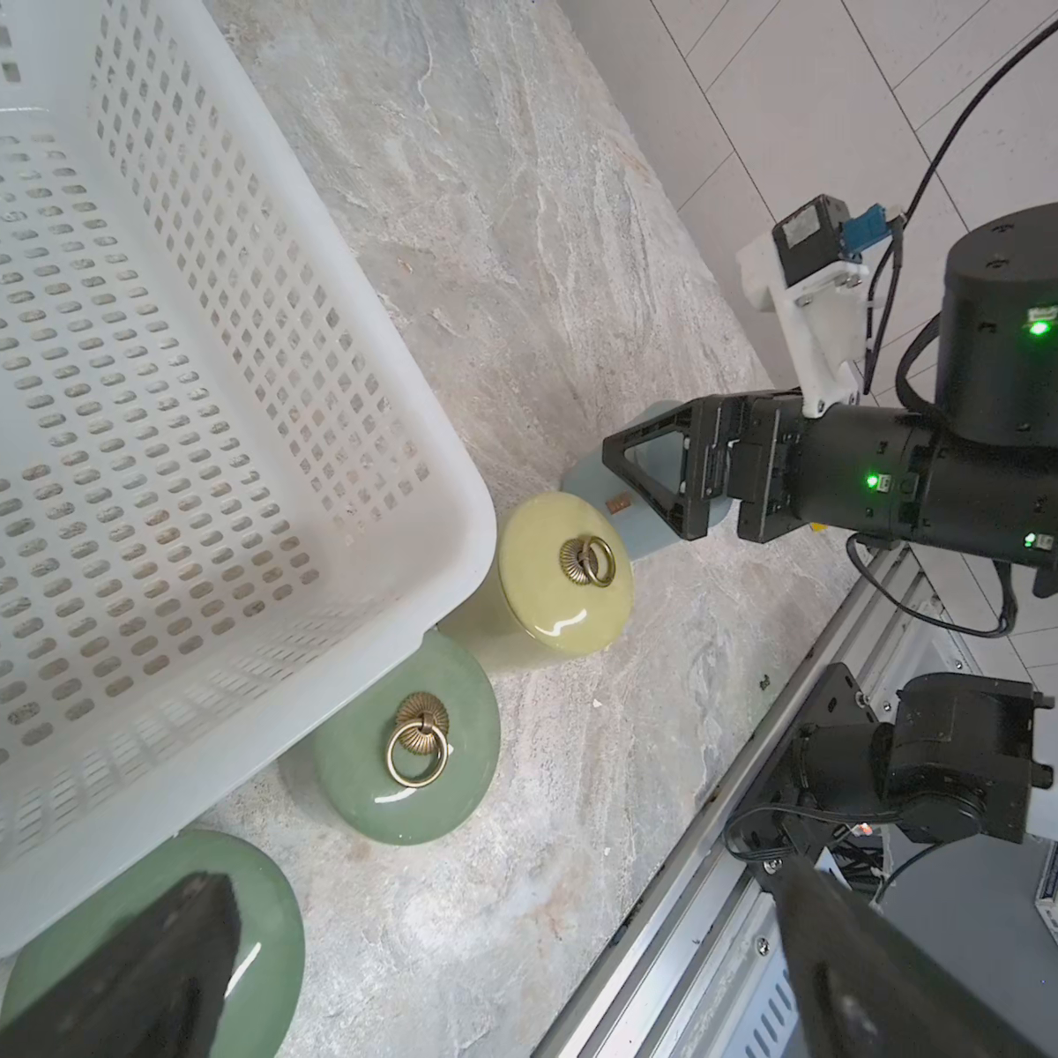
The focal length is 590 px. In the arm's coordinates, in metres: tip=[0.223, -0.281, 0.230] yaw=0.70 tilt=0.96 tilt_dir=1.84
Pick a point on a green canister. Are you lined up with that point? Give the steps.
Green canister: at (267, 935)
Going straight down, the gripper lands at: (272, 828)
Offset right in the picture ≈ -0.013 m
Offset up in the picture ≈ -0.025 m
Picture right, in the arm's axes = (cos(yaw), sin(yaw)) = (cos(0.70), sin(0.70)) = (0.765, 0.644)
Picture up, in the arm's axes = (-sin(yaw), cos(yaw)) = (-0.644, 0.765)
Move = offset right * picture right + offset up * picture up = -0.013 * (0.765, 0.644) + (-0.025) * (-0.644, 0.765) = (0.006, -0.027) m
Target = tip + move = (0.223, -0.281) + (0.006, -0.027) = (0.229, -0.308) m
Distance to move = sqrt(0.006^2 + (-0.027)^2) = 0.028 m
Lined up (within 0.02 m)? 0.028 >= 0.02, so no
